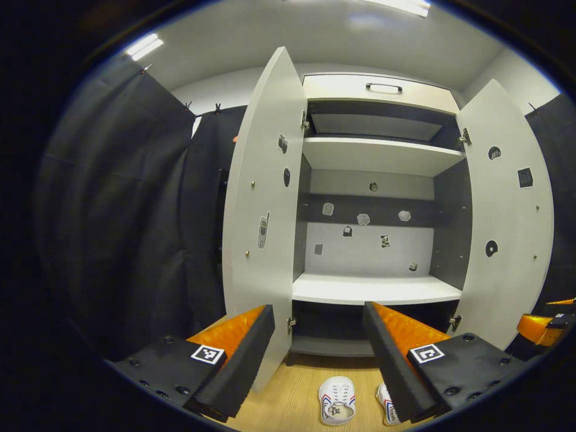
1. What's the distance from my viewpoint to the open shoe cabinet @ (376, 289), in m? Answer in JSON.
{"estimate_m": 0.476}
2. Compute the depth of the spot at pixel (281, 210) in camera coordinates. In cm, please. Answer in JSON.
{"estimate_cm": 36.4}
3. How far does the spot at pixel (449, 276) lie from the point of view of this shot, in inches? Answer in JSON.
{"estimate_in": 16.2}
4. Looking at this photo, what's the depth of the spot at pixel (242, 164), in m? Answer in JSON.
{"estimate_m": 0.220}
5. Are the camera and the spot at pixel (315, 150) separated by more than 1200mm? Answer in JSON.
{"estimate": false}
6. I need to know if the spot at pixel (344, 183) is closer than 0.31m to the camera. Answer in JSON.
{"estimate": false}
